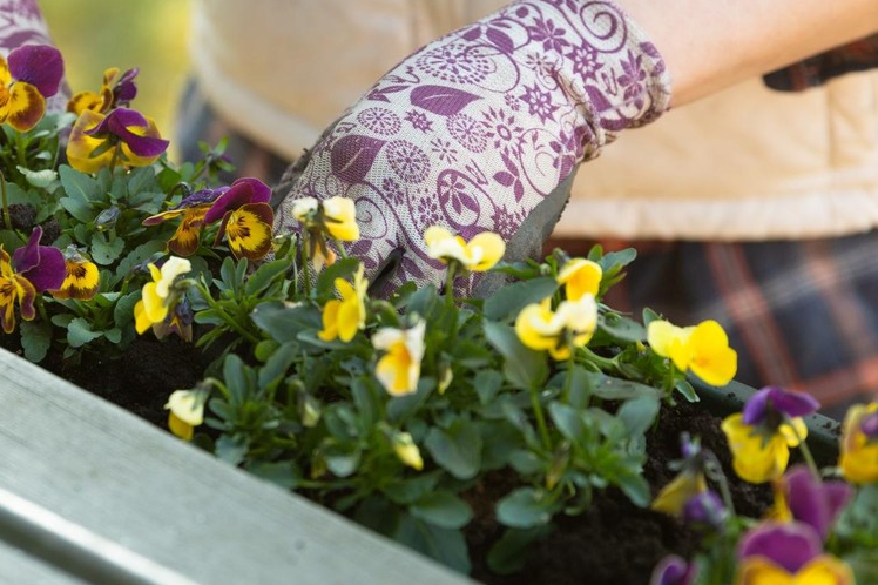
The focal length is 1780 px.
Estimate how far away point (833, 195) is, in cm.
101.7
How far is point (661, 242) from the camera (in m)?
1.035
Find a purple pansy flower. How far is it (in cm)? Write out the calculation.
Pixel: (127, 134)
Endpoints: (101, 120), (167, 148)
Span in pixels = √((167 - 101)² + (148 - 120)²) = 72 px
Physical span ≈ 3.1 cm
Depth = focal length × physical span / span in pixels = 1780 × 3.1 / 72 = 76.6 cm
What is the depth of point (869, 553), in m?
0.582
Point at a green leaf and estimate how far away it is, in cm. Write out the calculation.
Pixel: (436, 543)
Endpoints: (399, 524), (470, 560)
Span in pixels = √((470 - 399)² + (560 - 524)²) = 80 px
Physical span ≈ 2.8 cm
Depth = focal length × physical span / span in pixels = 1780 × 2.8 / 80 = 62.3 cm
